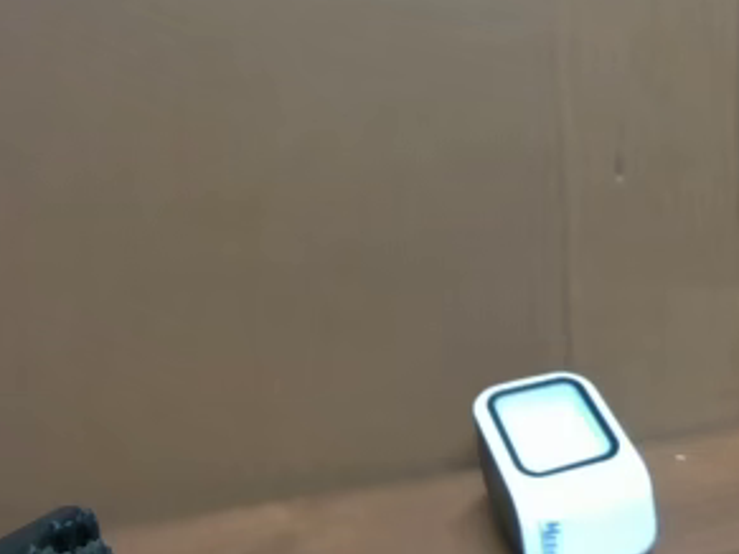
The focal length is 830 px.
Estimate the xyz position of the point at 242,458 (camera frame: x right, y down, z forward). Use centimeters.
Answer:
(-9.5, 14.1, 67.4)

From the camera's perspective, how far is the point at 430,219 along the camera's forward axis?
2.036 feet

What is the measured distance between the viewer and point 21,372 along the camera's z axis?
66.0cm

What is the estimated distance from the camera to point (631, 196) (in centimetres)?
61.2

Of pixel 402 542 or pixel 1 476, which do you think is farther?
pixel 1 476

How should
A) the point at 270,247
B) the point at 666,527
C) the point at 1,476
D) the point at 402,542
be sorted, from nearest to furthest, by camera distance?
the point at 666,527
the point at 402,542
the point at 270,247
the point at 1,476

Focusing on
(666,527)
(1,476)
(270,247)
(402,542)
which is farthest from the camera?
(1,476)

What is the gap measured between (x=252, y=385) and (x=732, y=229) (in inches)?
15.49

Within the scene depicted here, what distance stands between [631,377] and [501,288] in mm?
133

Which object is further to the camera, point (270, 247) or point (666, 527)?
point (270, 247)

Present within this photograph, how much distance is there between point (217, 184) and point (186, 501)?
9.95 inches

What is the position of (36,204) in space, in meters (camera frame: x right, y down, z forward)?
(-0.227, -0.051, 0.627)

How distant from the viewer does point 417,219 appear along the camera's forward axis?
62.1 cm

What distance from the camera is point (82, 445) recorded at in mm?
674

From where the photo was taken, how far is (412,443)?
667mm

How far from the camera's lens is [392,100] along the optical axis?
1.963 feet

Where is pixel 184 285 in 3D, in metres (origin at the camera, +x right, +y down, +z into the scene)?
(-0.131, 0.006, 0.640)

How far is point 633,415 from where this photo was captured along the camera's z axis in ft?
2.16

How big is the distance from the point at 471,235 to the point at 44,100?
30.7cm

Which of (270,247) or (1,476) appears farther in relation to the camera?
(1,476)

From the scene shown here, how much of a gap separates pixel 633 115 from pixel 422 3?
175mm

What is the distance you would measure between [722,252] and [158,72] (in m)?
0.44

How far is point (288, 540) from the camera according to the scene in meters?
0.61
